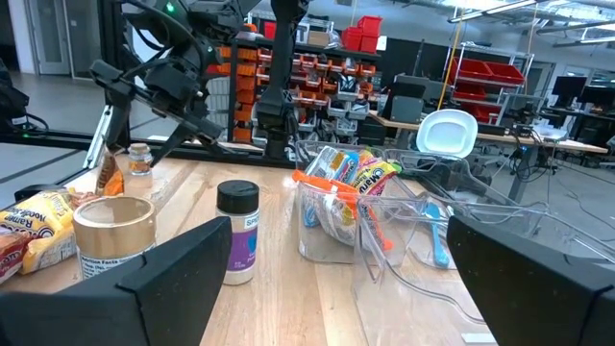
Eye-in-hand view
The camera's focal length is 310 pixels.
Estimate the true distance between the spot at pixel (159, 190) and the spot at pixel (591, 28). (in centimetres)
It's about 630 cm.
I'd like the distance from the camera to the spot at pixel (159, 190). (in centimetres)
Close to 55 cm.
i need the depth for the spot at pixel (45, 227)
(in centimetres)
Roughly 33 cm.
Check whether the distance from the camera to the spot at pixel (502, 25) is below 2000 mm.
nope
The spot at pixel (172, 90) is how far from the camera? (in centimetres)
I'd say 41 cm.
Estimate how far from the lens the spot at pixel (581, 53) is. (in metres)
Its depth is about 4.68 m.
